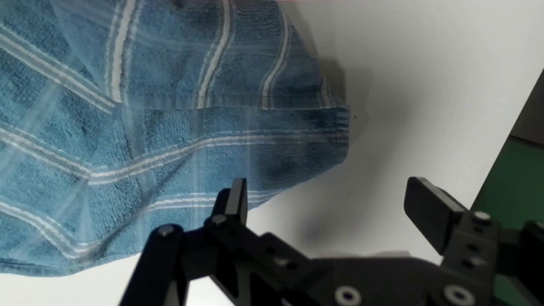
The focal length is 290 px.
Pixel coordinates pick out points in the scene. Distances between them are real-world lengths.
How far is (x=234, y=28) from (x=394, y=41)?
168 mm

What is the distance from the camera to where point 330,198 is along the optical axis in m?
0.337

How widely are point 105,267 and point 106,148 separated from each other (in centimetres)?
12.7

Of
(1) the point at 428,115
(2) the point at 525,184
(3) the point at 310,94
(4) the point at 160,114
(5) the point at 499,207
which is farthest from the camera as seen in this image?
(5) the point at 499,207

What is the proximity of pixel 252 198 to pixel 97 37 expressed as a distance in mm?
187

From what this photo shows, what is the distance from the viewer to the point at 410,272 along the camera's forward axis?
8.0 centimetres

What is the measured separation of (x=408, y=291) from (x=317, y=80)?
22.5 cm

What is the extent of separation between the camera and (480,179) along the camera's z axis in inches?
16.30

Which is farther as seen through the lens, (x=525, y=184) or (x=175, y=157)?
(x=525, y=184)

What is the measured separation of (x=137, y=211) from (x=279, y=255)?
21.0 centimetres

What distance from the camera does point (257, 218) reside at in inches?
12.36

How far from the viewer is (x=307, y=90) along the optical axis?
0.893 ft

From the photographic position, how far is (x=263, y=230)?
1.055 ft

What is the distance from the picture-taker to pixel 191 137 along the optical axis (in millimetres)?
251

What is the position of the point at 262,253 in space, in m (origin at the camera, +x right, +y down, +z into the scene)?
(-0.002, 0.032, 0.091)

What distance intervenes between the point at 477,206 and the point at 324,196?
718 mm

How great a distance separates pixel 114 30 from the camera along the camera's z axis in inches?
7.81

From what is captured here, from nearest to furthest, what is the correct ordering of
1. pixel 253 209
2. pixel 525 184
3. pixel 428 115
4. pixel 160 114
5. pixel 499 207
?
pixel 160 114 → pixel 253 209 → pixel 428 115 → pixel 525 184 → pixel 499 207

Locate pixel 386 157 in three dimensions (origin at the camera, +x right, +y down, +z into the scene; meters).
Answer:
(0.139, 0.006, 0.340)

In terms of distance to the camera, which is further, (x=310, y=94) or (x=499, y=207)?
(x=499, y=207)

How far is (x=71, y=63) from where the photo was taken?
20.5 centimetres

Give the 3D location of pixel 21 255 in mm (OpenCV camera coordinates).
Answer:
(-206, 86, 244)

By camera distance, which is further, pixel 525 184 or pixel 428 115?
pixel 525 184
